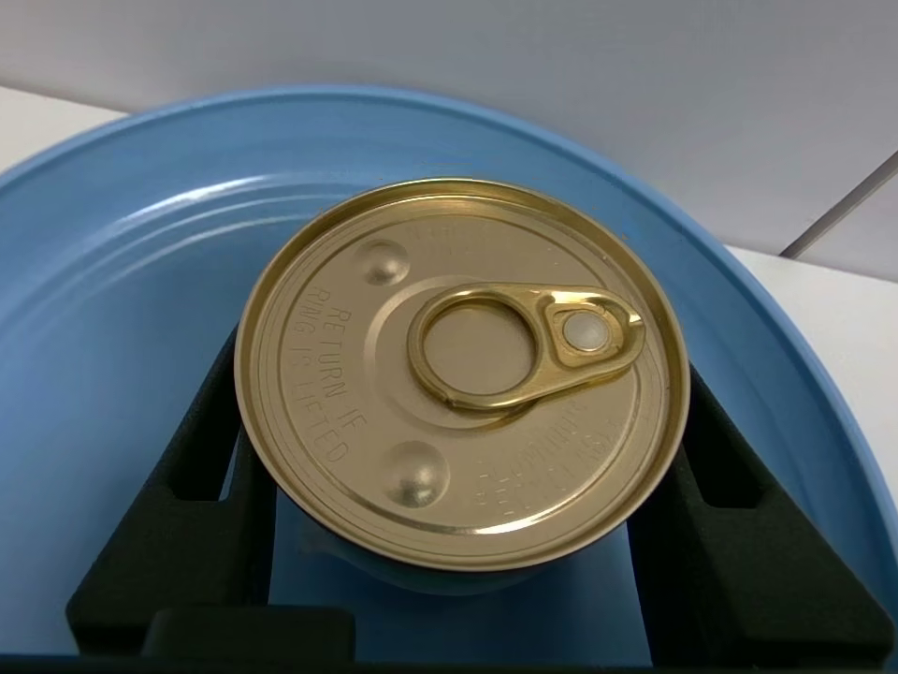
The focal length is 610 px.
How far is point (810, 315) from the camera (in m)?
0.16
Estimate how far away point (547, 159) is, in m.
0.15
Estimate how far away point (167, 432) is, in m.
0.13
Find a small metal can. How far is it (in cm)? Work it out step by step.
Location: (463, 373)
Endpoints: (236, 375), (687, 375)
Size in the image = 687 - 236 = 451 px
Real size ~ 6.6 cm
Distance = focal length * real size / size in the image = 610 * 6.6 / 451 = 8.9 cm
